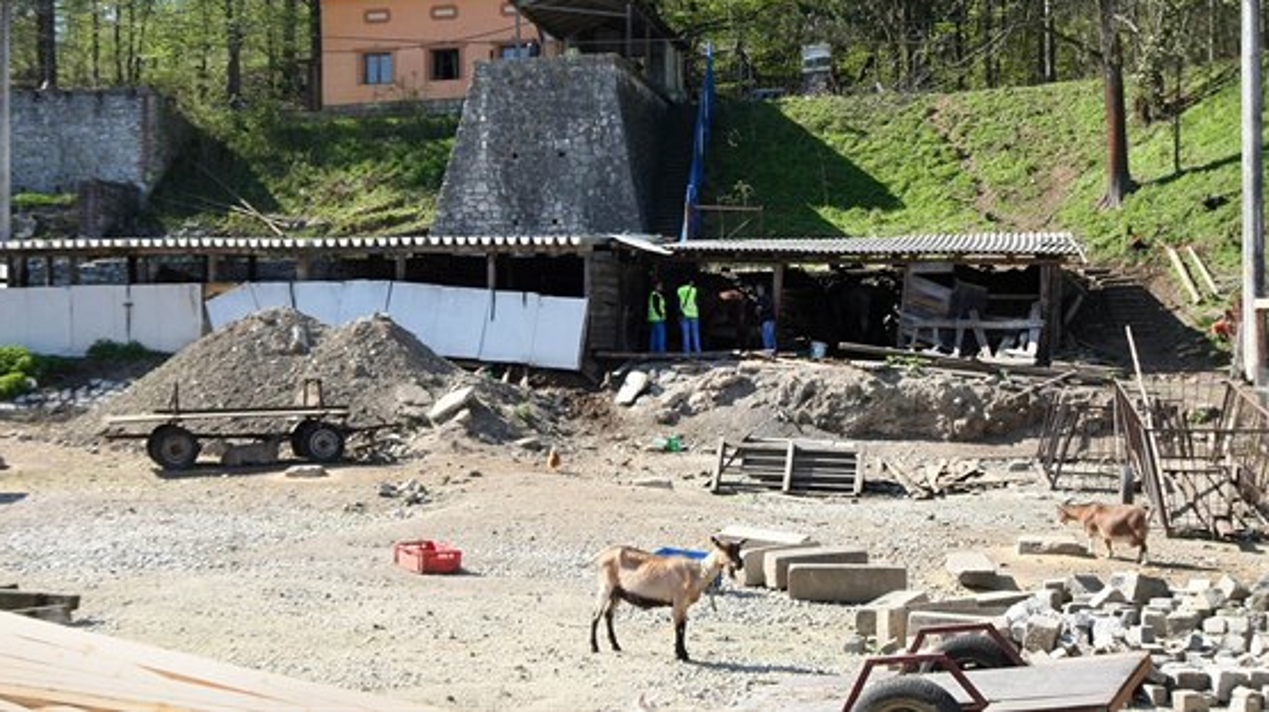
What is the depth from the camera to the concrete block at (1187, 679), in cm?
972.7
